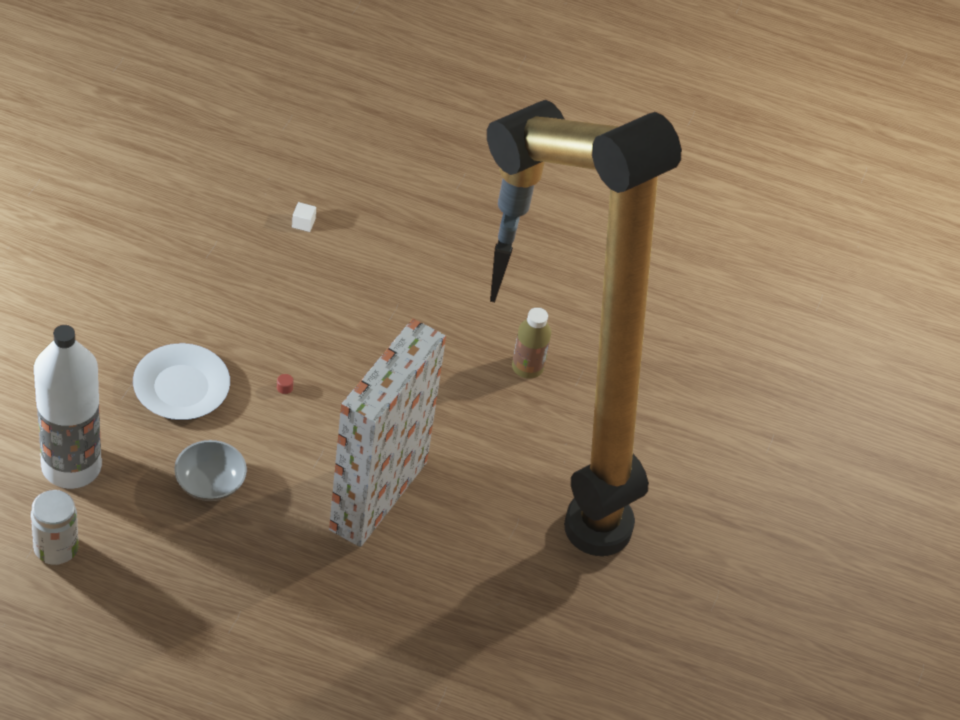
depth to the bowl at pixel 210,470: 11.2 ft
the spot at pixel 45,434 observed depth: 10.7 ft
measured depth of the cube at pixel 304,217: 12.1 ft
